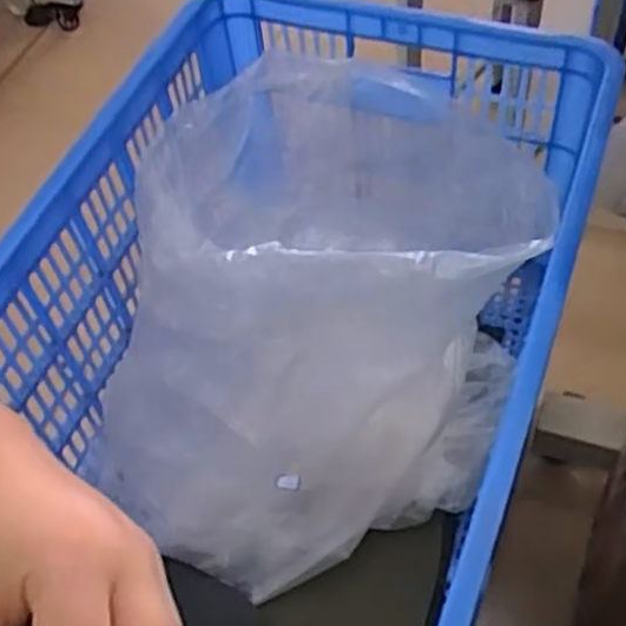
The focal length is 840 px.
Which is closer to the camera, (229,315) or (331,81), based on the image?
(229,315)

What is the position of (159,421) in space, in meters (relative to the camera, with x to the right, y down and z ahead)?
(-0.131, 0.093, 0.723)

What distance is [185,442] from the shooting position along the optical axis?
727 mm

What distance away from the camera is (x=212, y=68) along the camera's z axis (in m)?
0.84

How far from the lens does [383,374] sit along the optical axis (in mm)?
721

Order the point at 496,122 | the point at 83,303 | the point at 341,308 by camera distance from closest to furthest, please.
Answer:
the point at 341,308 → the point at 83,303 → the point at 496,122

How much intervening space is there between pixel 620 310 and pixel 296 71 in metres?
0.68

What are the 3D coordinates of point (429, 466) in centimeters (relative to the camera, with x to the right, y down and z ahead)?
(10.8, 14.2, 77.7)

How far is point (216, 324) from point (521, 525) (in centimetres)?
58.5

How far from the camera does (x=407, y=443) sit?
767mm

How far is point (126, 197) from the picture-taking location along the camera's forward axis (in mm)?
750

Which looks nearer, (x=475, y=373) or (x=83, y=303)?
(x=83, y=303)

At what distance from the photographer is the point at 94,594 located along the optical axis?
281mm

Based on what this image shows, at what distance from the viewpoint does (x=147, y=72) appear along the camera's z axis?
2.634 ft

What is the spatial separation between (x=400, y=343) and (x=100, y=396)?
0.30 m

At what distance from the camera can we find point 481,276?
643 millimetres

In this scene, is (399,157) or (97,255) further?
(399,157)

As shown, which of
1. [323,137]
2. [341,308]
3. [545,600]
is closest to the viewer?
[341,308]

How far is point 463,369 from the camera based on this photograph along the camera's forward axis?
83.6cm

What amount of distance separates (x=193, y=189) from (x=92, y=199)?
12.5cm

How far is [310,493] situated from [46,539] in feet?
1.70

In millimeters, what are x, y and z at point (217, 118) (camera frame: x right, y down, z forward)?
(-89, -181, 788)

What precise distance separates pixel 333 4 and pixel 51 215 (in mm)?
326
